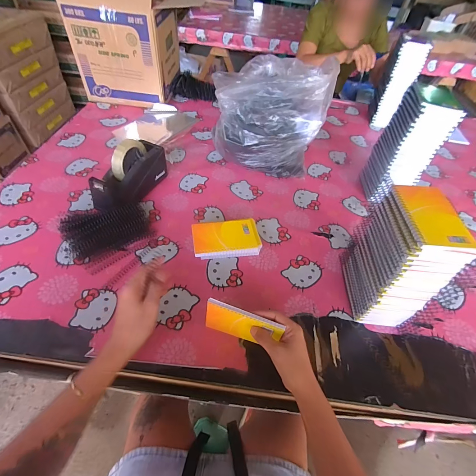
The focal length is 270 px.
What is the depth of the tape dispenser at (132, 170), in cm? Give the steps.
Edges: (157, 145), (95, 209)
Real span ≈ 21.7 cm
Span in pixels = √((157 − 95)² + (209 − 145)²) = 89 px
Distance from the camera = focal length × real span ÷ span in pixels = 270 × 21.7 ÷ 89 = 65.8 cm
